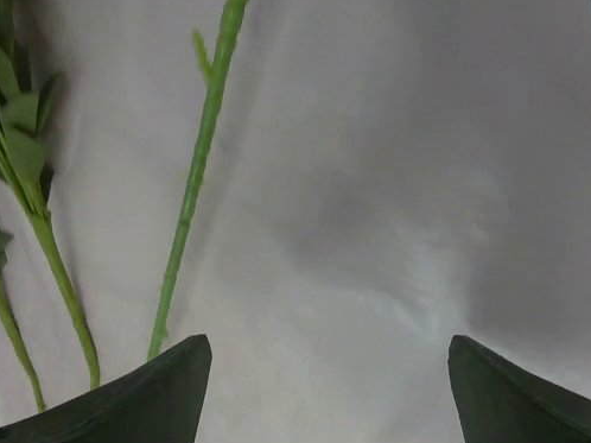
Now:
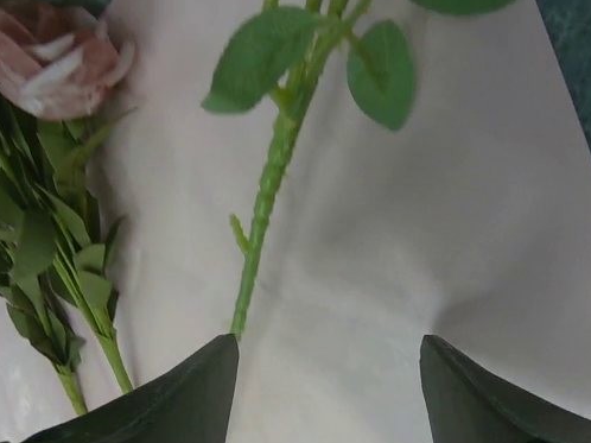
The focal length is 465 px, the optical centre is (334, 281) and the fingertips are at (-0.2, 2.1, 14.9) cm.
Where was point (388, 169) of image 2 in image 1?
out of view
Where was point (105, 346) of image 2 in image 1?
[37, 228]
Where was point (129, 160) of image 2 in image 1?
[67, 3]
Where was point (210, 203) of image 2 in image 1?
[165, 54]
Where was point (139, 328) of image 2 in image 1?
[78, 213]
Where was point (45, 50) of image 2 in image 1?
out of view
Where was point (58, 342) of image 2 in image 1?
out of view
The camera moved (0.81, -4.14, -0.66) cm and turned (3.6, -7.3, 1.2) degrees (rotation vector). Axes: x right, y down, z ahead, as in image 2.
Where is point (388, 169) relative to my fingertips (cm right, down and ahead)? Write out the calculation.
Match in image 1: out of view, so can't triangulate
Depth by eye ≈ 14.1 cm
Right of the camera = (x − centre x) × depth / focal length = (388 − 334) × 14.1 / 465 = 1.6 cm
Down from the camera = (y − centre y) × depth / focal length = (169 − 281) × 14.1 / 465 = -3.4 cm
From the fingertips = (right, down, depth) − fingertips = (1.6, -3.4, 14.1) − (-0.2, 2.1, 14.9) = (1.8, -5.5, -0.8) cm
Between the fingers? no
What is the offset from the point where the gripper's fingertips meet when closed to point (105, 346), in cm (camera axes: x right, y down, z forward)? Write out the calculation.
Match in image 1: (37, 228)
Lens distortion: small
Corrected for the turn = (37, 228) rotated by (-3.6, 7.3, -1.2) degrees = (115, 265)
Shift in y = 265 − 346 = -81 px
Pixels from centre = 265 − 281 = -16 px
Depth = (focal length × move down − pixels from centre × move ahead) / shift = (465 × (-4.14) − (-16) × (-0.66)) / (-81) = (-1925.1 − 10.56) / (-81) = -1935.66 / (-81) = 23.9 cm
Right of the camera ≈ -11.9 cm
Down from the camera ≈ 3.4 cm
From the fingertips = (right, down, depth) − fingertips = (-11.9, 3.4, 23.9) − (-0.2, 2.1, 14.9) = (-11.7, 1.3, 9.0) cm
Between the fingers? no
